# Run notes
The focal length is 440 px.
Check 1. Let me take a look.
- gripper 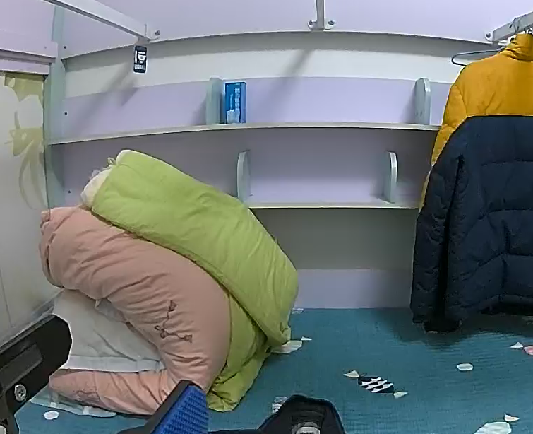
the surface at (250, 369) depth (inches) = 42.2
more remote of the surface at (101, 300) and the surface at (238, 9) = surface at (238, 9)
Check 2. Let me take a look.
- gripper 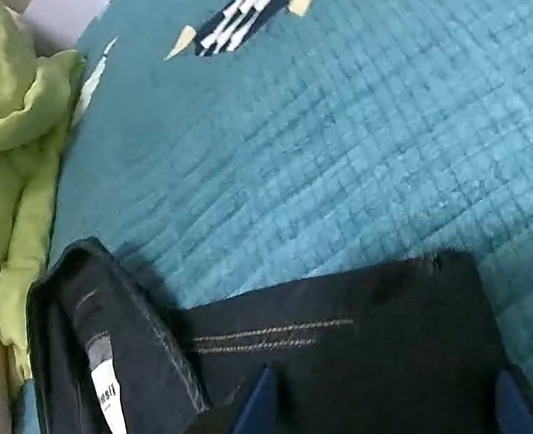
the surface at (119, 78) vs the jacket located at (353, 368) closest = jacket located at (353, 368)
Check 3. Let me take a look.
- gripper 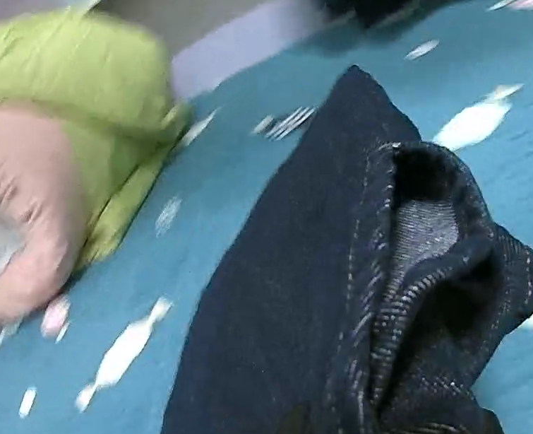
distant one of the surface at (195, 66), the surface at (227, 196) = surface at (195, 66)
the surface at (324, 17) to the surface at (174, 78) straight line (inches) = 18.0
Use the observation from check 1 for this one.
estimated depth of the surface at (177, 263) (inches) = 38.3
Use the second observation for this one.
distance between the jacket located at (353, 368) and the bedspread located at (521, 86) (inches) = 5.3
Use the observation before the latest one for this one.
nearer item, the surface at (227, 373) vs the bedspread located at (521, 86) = bedspread located at (521, 86)
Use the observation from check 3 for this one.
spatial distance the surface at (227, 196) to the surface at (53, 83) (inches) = 17.3
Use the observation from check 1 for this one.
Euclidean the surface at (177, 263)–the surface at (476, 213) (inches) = 29.5
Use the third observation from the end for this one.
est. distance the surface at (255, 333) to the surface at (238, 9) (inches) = 39.7
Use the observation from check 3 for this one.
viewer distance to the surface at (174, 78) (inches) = 48.1
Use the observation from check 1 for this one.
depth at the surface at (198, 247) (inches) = 40.0
